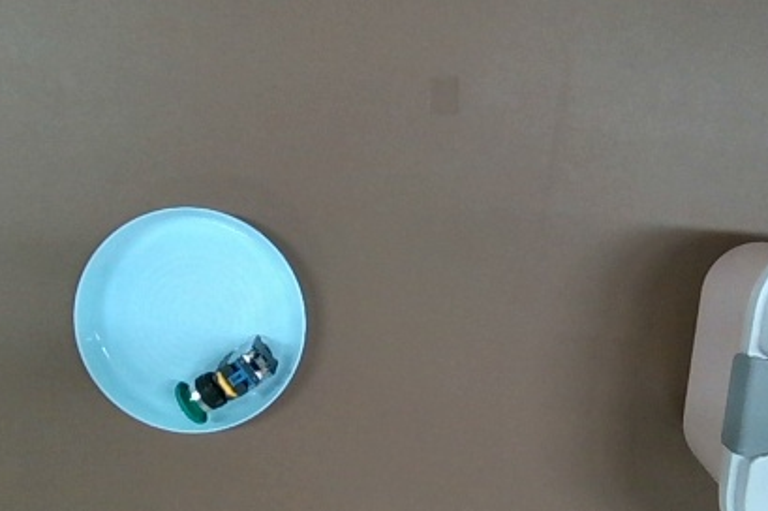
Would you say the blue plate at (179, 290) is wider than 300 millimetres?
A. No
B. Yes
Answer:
A
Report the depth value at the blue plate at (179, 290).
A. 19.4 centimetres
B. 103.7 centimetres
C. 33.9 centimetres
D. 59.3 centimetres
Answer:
D
